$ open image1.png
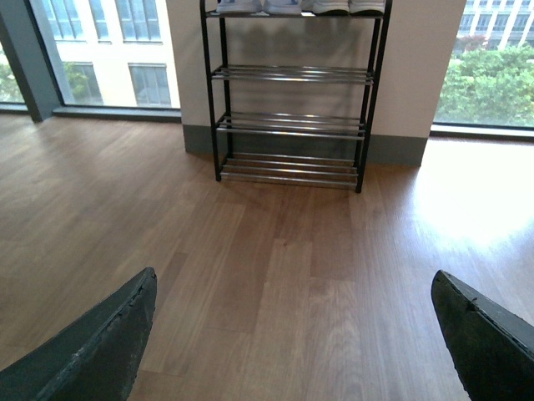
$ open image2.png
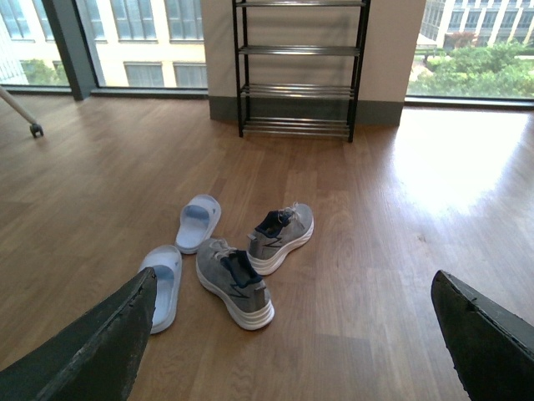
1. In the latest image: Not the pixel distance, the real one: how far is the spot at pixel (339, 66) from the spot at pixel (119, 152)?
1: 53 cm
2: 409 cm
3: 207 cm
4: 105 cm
4
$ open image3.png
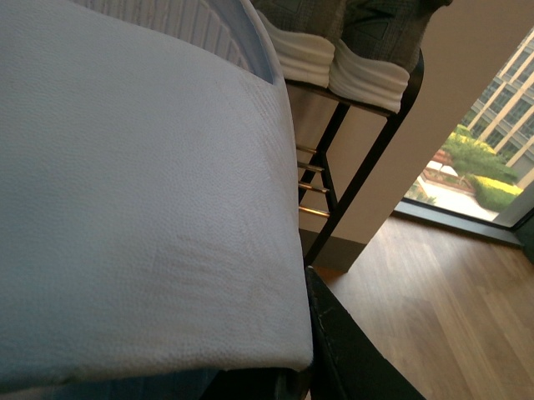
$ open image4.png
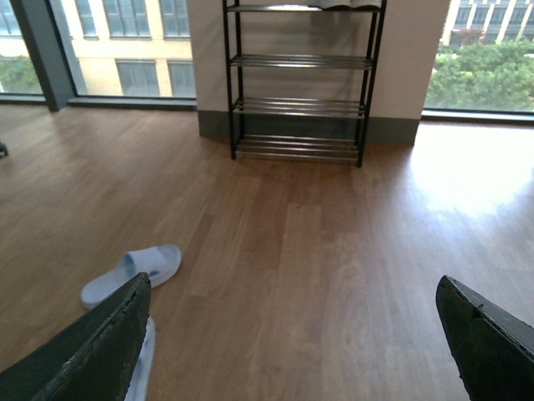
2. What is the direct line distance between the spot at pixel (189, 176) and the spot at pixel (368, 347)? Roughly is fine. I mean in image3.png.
5 cm
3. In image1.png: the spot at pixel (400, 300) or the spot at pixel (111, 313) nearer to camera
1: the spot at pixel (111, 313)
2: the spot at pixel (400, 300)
1
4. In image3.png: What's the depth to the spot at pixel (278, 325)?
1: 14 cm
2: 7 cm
2
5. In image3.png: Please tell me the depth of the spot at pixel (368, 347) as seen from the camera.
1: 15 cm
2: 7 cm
2
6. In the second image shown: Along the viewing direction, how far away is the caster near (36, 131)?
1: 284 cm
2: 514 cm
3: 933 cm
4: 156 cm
4
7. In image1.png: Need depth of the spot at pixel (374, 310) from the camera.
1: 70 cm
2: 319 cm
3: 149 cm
1
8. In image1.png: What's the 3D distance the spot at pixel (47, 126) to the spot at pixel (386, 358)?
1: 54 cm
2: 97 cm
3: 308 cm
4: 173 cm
4
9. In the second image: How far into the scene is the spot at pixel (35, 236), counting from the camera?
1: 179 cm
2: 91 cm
2
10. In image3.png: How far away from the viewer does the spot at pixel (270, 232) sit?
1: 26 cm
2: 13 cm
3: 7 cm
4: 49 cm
3
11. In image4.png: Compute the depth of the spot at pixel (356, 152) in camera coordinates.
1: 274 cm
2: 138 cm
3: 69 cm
2
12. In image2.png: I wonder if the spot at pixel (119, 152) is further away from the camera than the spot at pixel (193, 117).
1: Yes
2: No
2
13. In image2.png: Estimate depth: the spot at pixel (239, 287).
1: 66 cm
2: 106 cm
1
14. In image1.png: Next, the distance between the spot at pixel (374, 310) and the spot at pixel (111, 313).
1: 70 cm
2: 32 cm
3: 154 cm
1
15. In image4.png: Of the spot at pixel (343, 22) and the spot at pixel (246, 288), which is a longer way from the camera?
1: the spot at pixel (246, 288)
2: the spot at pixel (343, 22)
2
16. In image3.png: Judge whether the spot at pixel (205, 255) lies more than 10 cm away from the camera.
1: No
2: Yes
1
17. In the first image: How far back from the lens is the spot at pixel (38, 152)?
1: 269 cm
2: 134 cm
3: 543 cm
2
